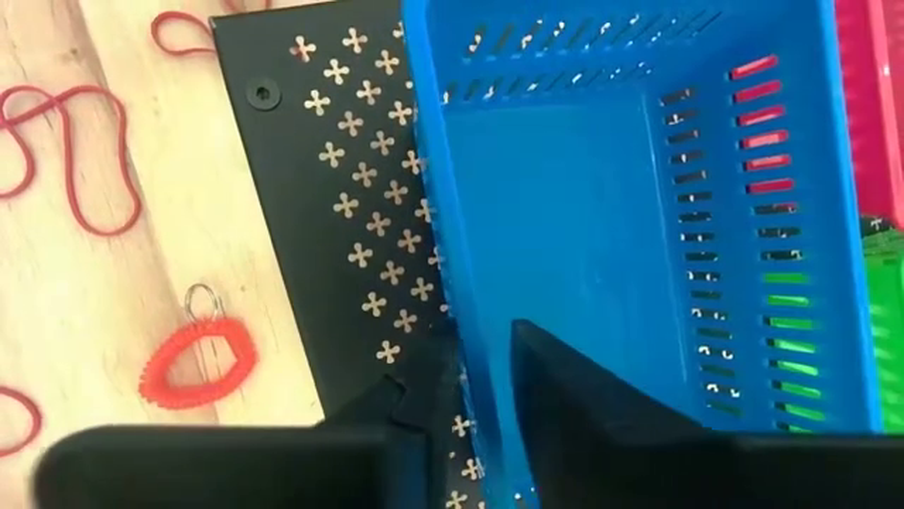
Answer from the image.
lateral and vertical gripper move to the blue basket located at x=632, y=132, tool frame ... 5.5 cm to the right, 4.0 cm up
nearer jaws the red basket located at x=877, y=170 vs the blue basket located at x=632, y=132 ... The blue basket
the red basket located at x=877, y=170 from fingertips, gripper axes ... 11.1 cm to the right, 3.4 cm up, 3.3 cm forward
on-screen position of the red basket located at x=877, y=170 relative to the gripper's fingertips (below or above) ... Above
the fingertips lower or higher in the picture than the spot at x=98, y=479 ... Higher
